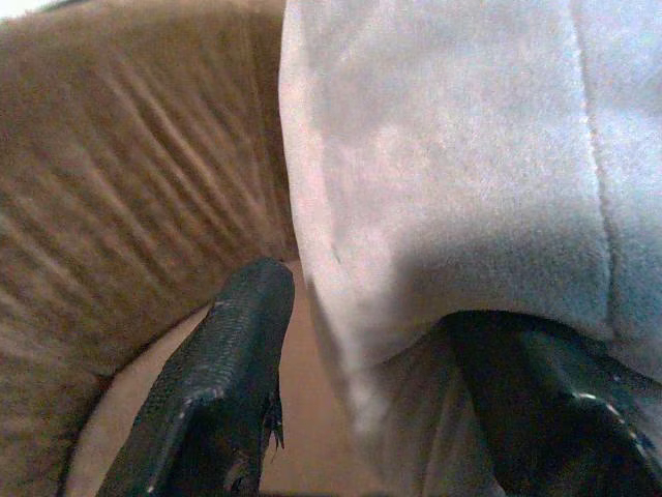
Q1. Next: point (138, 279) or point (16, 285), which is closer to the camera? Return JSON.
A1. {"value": "point (16, 285)"}

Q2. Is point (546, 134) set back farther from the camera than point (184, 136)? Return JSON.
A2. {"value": false}

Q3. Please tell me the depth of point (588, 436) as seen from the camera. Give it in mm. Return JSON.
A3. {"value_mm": 57}

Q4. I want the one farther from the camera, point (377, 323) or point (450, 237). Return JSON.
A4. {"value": "point (377, 323)"}

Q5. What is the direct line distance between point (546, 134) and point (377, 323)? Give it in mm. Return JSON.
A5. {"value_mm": 49}

